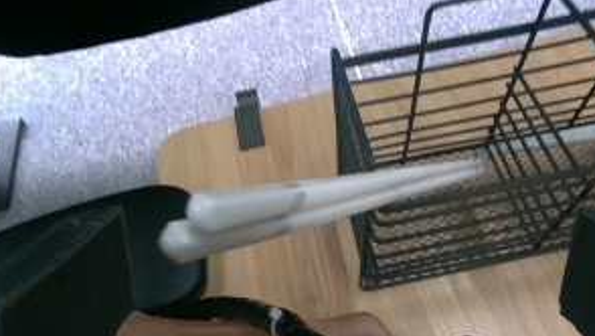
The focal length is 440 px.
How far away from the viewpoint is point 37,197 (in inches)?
44.95

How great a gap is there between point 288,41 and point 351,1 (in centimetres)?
24.8

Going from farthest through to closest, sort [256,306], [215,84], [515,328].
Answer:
[215,84] > [515,328] > [256,306]

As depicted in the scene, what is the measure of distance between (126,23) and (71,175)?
1.374 ft

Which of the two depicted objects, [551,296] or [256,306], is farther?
[551,296]

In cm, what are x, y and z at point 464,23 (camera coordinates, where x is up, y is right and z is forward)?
(41.7, 48.3, 128.4)

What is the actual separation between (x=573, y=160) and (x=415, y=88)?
81 mm

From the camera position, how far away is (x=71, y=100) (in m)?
1.320

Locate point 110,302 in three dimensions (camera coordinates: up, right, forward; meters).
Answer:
(-0.024, -0.033, 0.077)

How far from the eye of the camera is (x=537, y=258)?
275mm

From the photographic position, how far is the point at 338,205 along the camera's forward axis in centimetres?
13.2

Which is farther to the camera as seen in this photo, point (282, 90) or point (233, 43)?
point (233, 43)

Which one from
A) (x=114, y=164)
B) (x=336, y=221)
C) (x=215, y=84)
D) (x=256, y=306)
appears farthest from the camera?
(x=215, y=84)

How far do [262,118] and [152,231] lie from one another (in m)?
0.129

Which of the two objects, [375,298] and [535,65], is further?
[535,65]

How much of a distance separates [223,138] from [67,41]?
3.132 feet

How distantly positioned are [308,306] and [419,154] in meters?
0.137

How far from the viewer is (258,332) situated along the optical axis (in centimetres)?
19.5

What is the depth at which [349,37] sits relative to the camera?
1.311 meters

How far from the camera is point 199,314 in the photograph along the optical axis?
0.777ft

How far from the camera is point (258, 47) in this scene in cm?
133.8

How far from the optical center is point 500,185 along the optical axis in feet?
0.542

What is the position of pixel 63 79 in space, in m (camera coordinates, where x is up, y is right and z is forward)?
(0.269, -0.719, 1.377)
